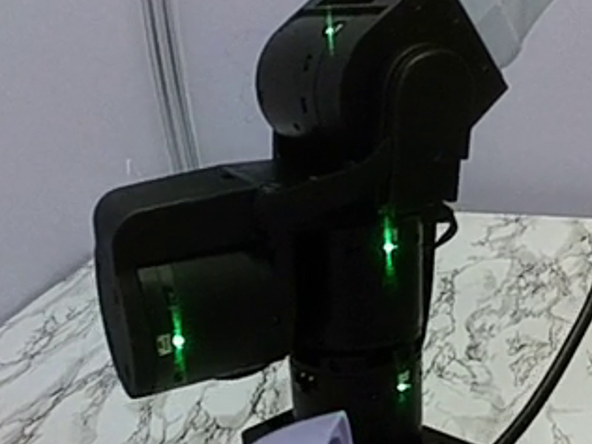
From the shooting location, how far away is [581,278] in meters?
0.562

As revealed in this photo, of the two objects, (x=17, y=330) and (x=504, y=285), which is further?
(x=17, y=330)

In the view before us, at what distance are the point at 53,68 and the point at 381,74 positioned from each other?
69.4 centimetres

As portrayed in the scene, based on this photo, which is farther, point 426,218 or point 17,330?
point 17,330

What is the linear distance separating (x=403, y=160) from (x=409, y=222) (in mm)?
27

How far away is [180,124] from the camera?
3.215 ft

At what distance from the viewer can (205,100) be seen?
960mm

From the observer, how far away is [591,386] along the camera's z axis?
16.31 inches

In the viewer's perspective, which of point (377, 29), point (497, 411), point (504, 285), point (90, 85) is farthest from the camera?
point (90, 85)

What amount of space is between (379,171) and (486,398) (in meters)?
0.287

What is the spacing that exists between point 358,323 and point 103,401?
1.197ft

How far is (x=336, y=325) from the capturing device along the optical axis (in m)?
0.228

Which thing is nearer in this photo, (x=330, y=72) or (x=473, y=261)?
(x=330, y=72)

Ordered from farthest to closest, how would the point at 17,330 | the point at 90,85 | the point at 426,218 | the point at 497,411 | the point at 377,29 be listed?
the point at 90,85 > the point at 17,330 > the point at 497,411 > the point at 426,218 > the point at 377,29

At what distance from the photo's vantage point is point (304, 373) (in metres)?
0.241

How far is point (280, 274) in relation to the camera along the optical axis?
212 millimetres

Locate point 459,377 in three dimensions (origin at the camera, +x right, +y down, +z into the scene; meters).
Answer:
(0.124, 0.118, 0.458)

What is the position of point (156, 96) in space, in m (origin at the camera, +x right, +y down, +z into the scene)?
(-0.218, -0.194, 0.957)

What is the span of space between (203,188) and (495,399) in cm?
30.7

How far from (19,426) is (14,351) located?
147mm

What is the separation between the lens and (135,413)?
1.618 ft

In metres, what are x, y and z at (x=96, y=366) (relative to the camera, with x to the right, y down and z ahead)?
(-0.192, 0.130, 0.573)

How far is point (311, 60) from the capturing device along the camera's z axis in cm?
21.4
